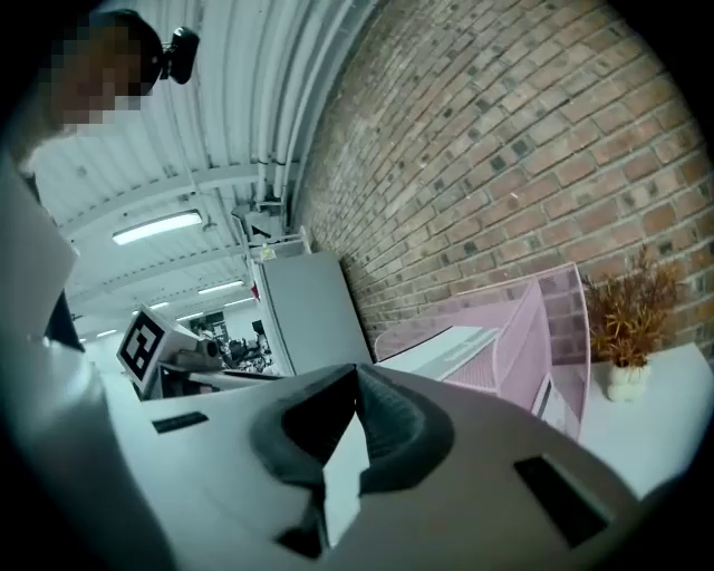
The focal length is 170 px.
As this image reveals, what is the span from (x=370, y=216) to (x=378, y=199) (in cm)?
10.5

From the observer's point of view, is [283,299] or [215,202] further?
[215,202]

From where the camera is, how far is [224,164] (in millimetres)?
1274

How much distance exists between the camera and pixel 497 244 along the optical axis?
38.8 cm

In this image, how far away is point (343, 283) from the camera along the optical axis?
1089 mm

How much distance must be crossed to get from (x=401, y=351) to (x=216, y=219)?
2893 mm

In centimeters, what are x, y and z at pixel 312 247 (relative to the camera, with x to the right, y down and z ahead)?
(-45.1, -38.0, 168.5)

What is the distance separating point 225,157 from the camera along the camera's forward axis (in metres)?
1.213

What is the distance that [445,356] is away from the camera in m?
0.226

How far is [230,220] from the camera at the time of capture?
2126 millimetres

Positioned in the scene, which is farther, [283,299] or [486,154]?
[283,299]

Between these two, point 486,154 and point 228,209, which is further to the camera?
point 228,209

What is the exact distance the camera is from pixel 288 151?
1123 millimetres

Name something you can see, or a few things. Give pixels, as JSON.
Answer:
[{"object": "organizer", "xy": [558, 322]}]

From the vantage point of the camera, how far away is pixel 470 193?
409 mm

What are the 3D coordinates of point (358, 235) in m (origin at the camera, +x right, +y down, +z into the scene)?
(0.010, -0.279, 0.957)

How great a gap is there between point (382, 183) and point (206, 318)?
434.2 centimetres

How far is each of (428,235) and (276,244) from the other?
1360mm
